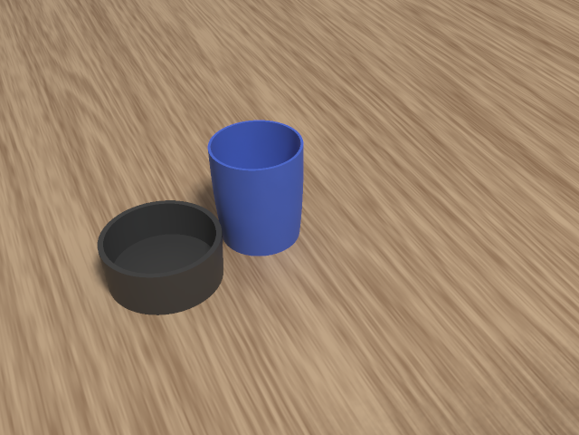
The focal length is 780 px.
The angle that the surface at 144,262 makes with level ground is 0 degrees.
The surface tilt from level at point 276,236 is 85 degrees.
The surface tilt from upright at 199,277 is 2 degrees.
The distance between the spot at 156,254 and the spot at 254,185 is 3 in.
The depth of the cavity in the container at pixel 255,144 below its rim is 2 in.
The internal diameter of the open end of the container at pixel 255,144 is 2 in.
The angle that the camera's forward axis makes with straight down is 53 degrees.
